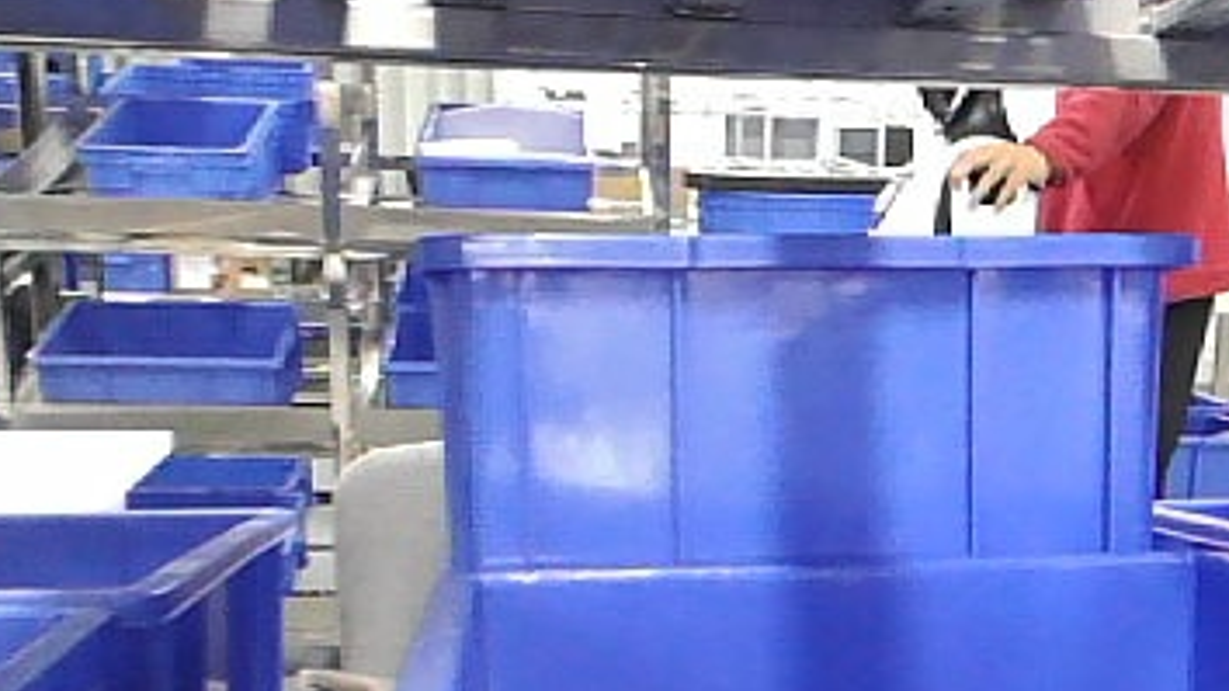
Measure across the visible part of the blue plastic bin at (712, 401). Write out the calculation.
Actual size ≈ 30.7 cm
Opposite edges: (449, 401), (1150, 401)
Apparent size = 1150 − 449 = 701 px
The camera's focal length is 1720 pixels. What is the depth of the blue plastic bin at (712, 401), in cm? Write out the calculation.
Distance from the camera = focal length × actual size / apparent size = 1720 × 30.7 / 701 = 75.3 cm
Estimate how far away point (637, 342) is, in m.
0.727
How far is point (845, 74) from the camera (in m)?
1.040
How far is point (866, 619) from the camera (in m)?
0.718
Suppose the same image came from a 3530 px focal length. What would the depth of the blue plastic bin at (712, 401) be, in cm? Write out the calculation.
Distance from the camera = focal length × actual size / apparent size = 3530 × 30.7 / 701 = 154.6 cm
